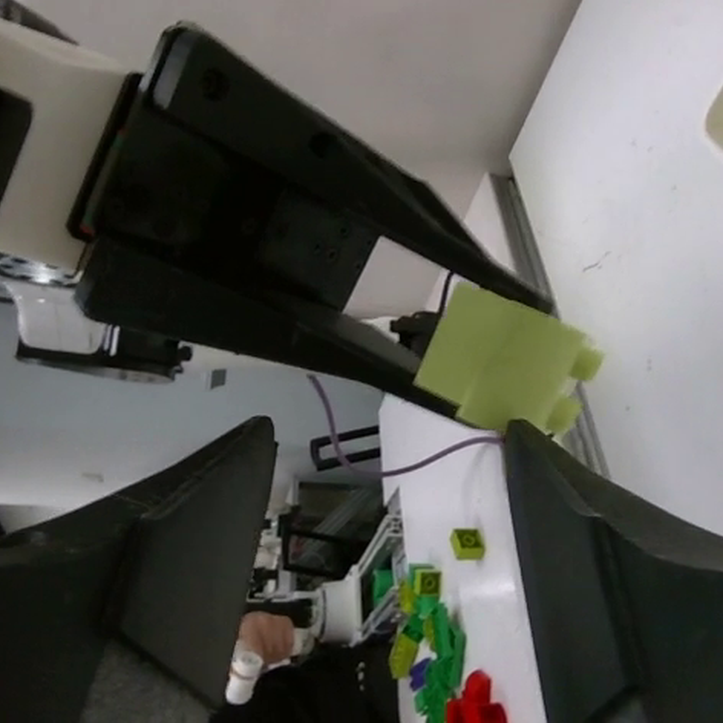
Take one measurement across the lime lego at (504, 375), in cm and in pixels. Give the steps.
True size ≈ 3.6 cm
Opposite edges: (482, 427), (534, 309)
Size in the image = sqrt((534 - 482)^2 + (427 - 309)^2) = 129 px
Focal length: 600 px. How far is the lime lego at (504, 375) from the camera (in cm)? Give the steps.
Depth = focal length * true size / size in the image = 600 * 3.6 / 129 = 16.7 cm
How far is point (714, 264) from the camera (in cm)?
39.7
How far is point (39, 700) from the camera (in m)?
0.06
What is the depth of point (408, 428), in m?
1.04
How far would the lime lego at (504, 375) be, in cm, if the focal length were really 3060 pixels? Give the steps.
Depth = focal length * true size / size in the image = 3060 * 3.6 / 129 = 85.4 cm
